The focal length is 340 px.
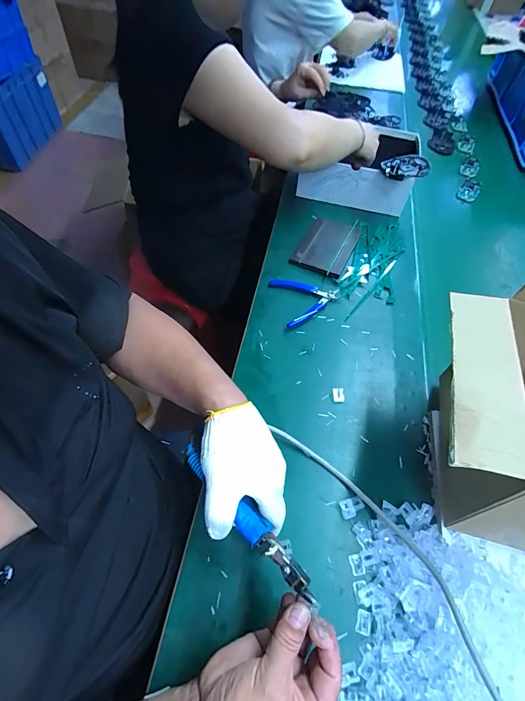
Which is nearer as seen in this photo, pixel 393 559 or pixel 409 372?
pixel 393 559

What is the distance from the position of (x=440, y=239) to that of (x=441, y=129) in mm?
411

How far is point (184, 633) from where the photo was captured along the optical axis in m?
0.340

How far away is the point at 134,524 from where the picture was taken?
1.127 feet

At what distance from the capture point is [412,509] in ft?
1.370

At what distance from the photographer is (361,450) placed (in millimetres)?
468

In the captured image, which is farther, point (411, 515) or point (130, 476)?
point (411, 515)

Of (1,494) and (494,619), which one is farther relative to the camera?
(494,619)

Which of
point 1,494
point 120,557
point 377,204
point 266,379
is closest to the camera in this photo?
point 1,494

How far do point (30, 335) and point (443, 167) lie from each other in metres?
1.095

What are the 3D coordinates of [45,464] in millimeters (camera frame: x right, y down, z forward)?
(-151, 81, 232)

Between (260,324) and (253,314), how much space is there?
2.9cm

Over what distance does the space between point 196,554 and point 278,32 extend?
1355mm

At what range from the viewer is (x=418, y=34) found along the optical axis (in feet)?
4.708

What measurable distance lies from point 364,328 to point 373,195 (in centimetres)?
32.4

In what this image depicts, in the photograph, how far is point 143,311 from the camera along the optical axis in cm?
43.4

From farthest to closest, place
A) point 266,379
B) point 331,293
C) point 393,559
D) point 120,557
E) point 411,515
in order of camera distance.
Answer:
point 331,293 > point 266,379 > point 411,515 > point 393,559 > point 120,557

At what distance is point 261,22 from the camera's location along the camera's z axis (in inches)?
41.11

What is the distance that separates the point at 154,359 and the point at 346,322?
33.5 cm

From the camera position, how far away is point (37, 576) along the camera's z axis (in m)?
0.229

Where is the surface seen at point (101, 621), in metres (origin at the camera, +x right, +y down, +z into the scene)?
(-0.143, 0.241, 0.287)

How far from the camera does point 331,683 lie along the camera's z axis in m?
0.267

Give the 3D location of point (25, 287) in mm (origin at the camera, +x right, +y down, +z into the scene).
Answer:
(-176, -45, 254)
